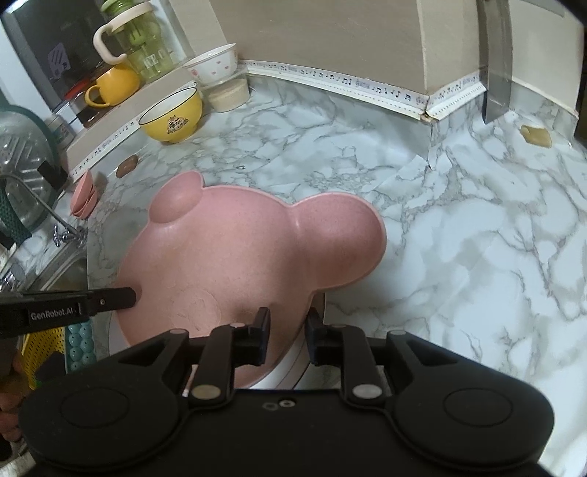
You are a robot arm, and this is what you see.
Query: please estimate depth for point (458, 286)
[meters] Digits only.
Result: 0.185
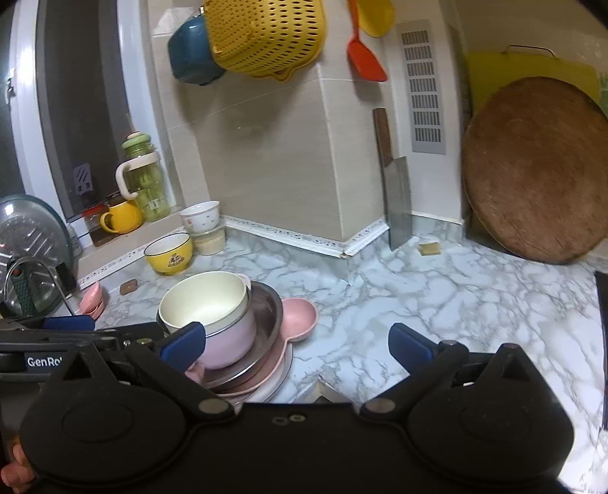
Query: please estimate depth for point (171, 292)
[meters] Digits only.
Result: 0.338
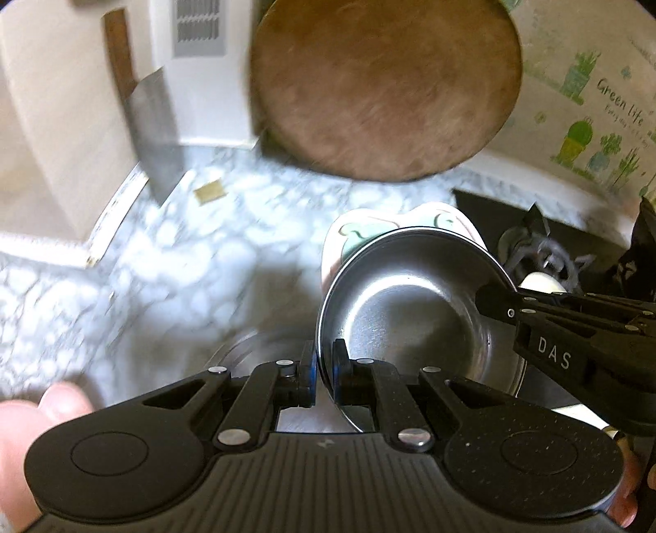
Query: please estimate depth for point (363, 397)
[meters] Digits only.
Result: 0.099
